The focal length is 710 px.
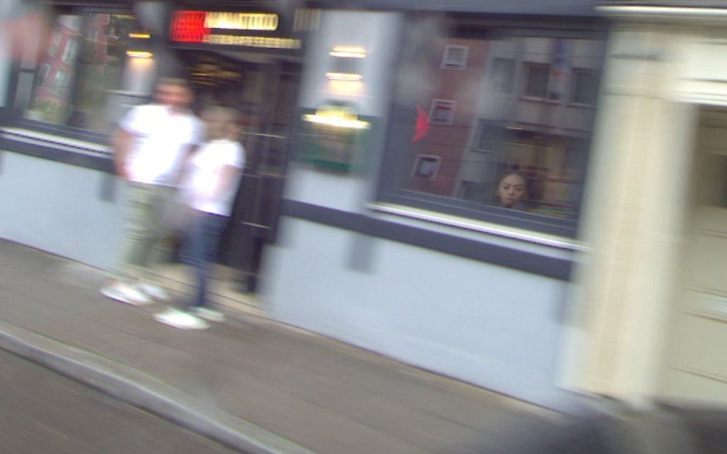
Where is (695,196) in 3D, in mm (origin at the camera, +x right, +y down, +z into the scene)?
(2469, -218, 5303)

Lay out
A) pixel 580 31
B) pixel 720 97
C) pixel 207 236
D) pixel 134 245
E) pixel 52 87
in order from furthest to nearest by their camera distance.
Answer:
pixel 52 87 > pixel 134 245 > pixel 207 236 > pixel 580 31 > pixel 720 97

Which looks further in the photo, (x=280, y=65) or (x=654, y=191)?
(x=280, y=65)

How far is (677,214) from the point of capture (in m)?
5.18

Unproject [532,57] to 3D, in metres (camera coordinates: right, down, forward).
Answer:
(1.96, -1.92, 8.19)

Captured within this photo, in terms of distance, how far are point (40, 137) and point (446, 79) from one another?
601 centimetres

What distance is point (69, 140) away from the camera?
24.7 feet

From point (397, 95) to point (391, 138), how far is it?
33cm

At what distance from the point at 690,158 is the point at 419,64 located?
7.12 feet

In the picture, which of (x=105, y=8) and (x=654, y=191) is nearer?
(x=654, y=191)

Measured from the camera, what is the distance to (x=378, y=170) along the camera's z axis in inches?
215

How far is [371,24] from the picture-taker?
5583 mm

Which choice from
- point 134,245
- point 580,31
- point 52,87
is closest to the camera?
point 580,31

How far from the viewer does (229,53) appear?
6.32 m

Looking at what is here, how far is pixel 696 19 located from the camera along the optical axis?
14.2ft

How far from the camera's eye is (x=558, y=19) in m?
4.84

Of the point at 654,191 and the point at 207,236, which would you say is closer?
the point at 654,191

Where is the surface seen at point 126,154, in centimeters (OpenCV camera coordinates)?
(-201, -59, 593)

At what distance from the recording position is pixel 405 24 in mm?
5424

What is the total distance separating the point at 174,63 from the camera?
22.5 feet

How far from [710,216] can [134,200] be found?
14.9 feet

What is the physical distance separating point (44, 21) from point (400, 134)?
197 inches

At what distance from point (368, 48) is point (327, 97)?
521 millimetres
